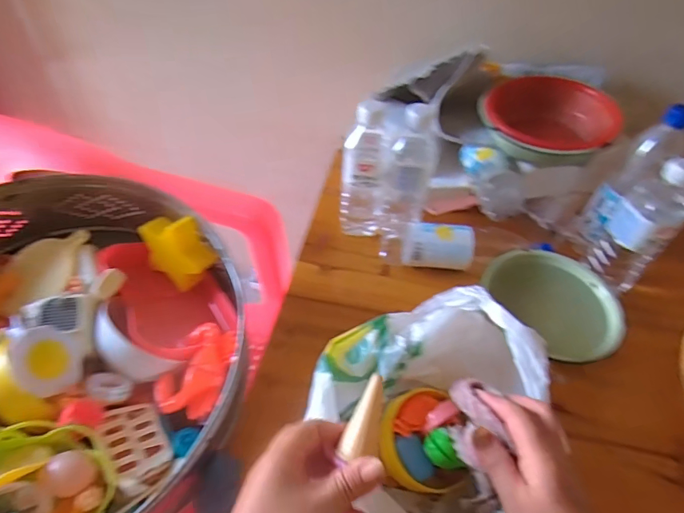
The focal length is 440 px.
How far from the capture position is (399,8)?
2.897 ft

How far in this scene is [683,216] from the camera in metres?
0.528

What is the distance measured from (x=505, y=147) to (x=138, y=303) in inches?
20.76

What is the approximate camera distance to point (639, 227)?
0.543m

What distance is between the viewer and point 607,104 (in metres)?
0.618

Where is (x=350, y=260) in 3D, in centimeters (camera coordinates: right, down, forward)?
(1.3, 0.7, 66.9)

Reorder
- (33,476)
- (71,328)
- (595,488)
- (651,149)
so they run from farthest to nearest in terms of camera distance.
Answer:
(651,149) → (595,488) → (71,328) → (33,476)

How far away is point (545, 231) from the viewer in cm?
66.7

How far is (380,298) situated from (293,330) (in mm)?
131

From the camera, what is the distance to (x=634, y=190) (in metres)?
0.605

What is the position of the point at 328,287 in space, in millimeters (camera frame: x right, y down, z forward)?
(-19, 44, 635)

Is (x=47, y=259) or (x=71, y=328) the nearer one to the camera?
(x=71, y=328)

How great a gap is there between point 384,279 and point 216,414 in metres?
0.315

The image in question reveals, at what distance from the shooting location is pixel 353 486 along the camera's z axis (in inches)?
12.09

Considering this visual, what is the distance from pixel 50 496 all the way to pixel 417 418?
1.090 feet

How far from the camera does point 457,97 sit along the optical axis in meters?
0.655

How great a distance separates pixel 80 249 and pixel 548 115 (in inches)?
27.17

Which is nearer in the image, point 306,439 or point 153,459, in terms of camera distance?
point 306,439

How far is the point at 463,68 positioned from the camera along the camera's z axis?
64.0 centimetres

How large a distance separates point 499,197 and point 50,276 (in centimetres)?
57.6

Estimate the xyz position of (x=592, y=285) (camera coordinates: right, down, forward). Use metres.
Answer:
(0.334, 0.039, 0.593)

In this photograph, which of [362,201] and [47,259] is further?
[362,201]

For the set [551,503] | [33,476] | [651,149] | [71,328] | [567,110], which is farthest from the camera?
[567,110]
